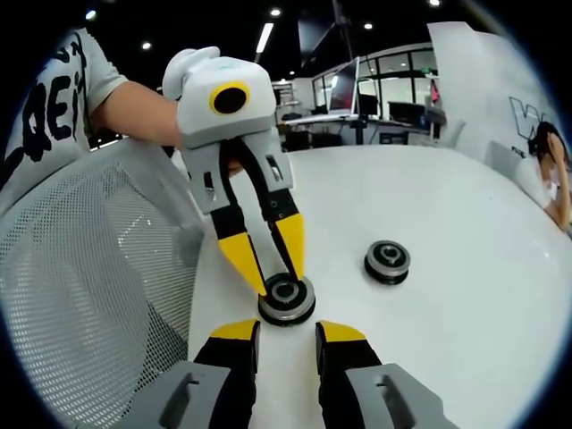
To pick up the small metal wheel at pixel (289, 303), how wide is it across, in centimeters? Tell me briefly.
For the small metal wheel at pixel (289, 303), the width is 4.1 centimeters.
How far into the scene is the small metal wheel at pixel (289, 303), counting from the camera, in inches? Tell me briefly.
The small metal wheel at pixel (289, 303) has a depth from the camera of 4.9 inches.
